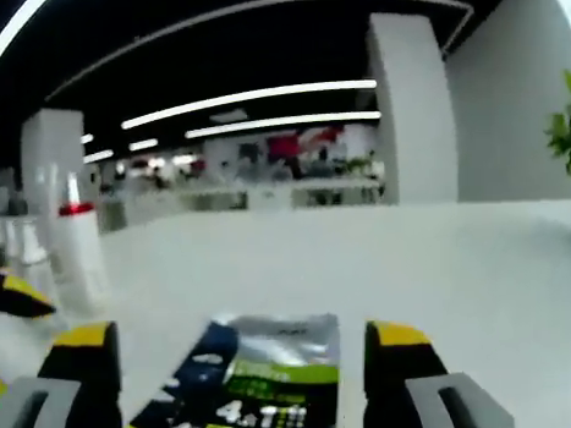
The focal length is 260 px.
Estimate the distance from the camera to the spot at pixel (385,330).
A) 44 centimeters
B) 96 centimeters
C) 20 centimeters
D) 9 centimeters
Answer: D) 9 centimeters
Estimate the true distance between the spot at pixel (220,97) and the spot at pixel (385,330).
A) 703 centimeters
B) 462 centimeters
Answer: B) 462 centimeters
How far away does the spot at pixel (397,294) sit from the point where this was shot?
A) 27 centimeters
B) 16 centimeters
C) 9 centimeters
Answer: A) 27 centimeters
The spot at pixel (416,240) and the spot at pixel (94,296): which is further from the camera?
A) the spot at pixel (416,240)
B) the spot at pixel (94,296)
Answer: A) the spot at pixel (416,240)
